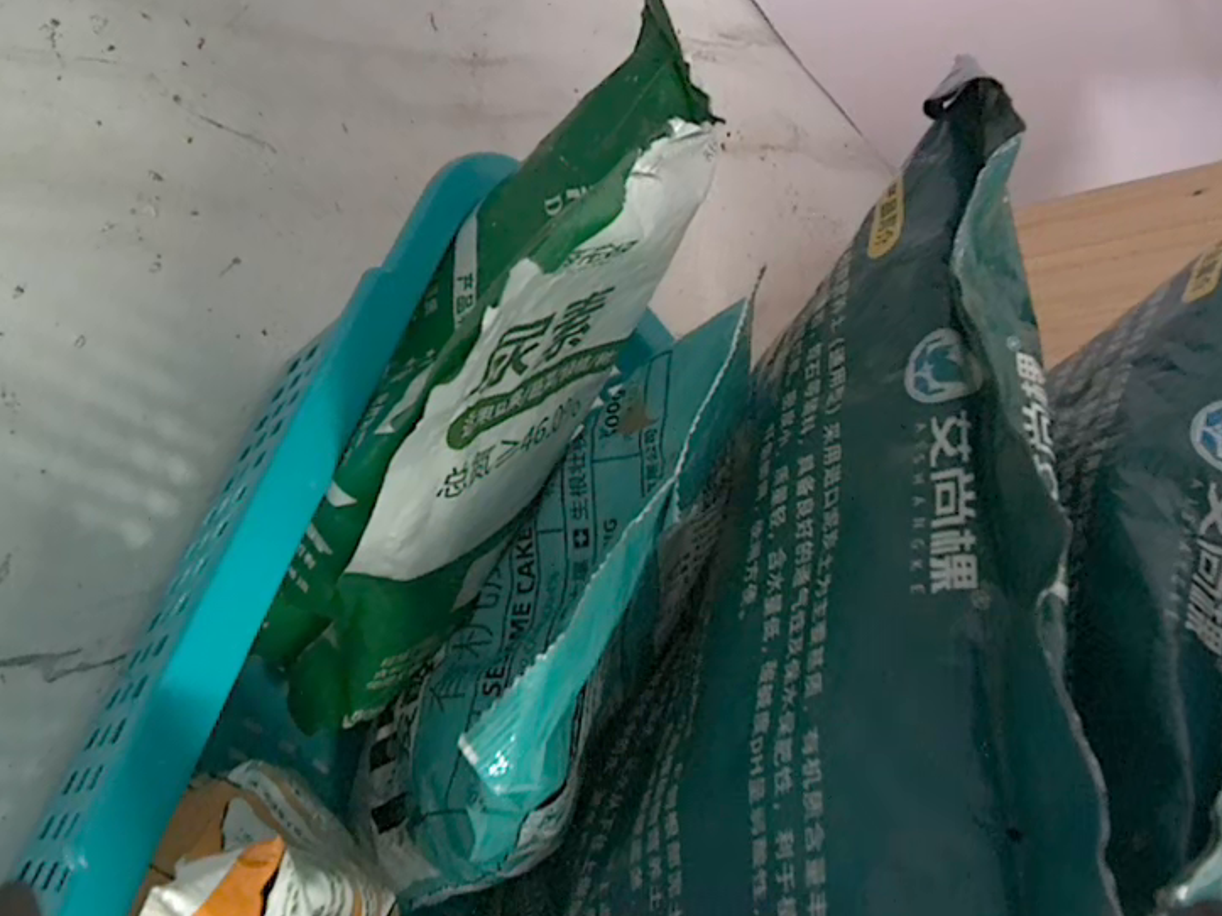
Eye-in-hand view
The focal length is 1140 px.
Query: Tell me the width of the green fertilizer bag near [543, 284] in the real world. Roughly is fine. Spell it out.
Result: five centimetres
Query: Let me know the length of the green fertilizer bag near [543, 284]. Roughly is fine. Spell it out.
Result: twenty-one centimetres
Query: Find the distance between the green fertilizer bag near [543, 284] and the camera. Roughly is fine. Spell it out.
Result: twenty-three centimetres
